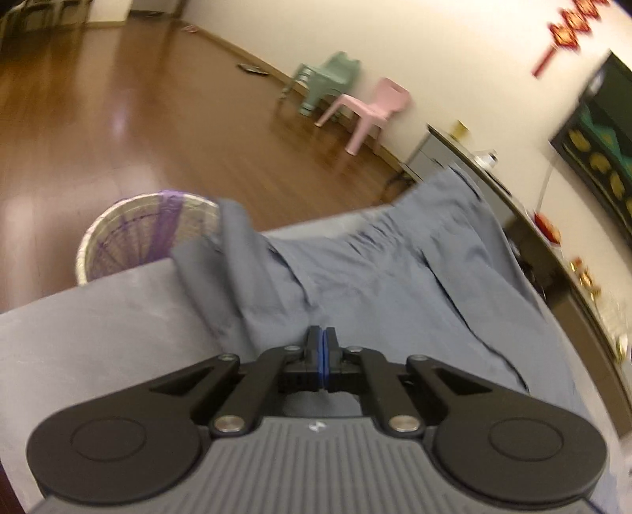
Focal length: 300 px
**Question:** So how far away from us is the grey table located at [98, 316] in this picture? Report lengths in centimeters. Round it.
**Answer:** about 12 cm

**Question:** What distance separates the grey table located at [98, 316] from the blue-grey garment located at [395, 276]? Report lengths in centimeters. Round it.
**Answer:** about 21 cm

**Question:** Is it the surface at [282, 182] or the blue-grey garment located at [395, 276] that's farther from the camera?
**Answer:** the surface at [282, 182]

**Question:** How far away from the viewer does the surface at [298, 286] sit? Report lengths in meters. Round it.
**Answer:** about 0.17 m

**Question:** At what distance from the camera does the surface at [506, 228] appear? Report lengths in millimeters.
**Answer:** about 1237 mm

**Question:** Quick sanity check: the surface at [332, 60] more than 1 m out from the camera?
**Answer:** yes

